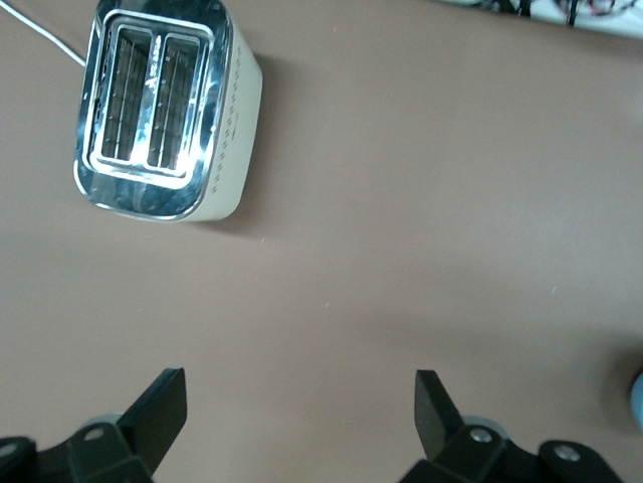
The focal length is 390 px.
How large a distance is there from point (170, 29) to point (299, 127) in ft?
0.723

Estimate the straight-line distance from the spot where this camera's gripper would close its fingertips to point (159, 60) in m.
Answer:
0.402

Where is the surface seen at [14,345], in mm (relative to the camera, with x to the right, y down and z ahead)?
(-507, 163, 631)

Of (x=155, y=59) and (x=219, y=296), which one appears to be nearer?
(x=155, y=59)

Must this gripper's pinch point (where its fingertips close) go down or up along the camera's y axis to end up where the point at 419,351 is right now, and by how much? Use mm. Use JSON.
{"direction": "down", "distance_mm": 101}

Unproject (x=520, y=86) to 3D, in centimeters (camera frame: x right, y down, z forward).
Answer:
(28.7, -23.3, 56.5)

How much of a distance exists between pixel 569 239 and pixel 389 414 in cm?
38.1

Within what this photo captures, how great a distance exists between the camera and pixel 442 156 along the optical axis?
57.7 cm

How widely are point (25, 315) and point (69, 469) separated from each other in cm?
68.1

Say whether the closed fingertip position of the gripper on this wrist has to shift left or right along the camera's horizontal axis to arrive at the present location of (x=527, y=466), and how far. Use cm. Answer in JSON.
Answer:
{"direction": "right", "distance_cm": 6.2}

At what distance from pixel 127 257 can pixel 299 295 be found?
28.0cm

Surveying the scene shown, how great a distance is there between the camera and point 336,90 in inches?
22.73

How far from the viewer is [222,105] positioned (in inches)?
16.54

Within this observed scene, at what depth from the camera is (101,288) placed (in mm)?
617

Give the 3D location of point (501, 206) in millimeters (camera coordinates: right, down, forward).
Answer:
(264, -58, 579)

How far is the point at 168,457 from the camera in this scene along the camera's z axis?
63.4 cm

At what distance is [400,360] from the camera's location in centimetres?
60.3

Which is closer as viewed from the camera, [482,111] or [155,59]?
[155,59]

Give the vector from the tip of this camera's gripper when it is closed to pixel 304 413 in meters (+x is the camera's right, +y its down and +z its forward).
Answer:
(-0.021, 0.203, 0.453)

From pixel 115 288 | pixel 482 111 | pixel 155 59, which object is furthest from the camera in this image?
pixel 115 288

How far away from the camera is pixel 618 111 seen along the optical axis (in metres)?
0.561

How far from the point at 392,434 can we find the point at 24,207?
685 mm

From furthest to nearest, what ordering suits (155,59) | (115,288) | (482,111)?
(115,288) > (482,111) > (155,59)

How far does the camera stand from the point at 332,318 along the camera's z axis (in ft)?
1.979

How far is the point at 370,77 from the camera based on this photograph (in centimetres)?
57.4

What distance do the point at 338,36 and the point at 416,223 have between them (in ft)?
0.985
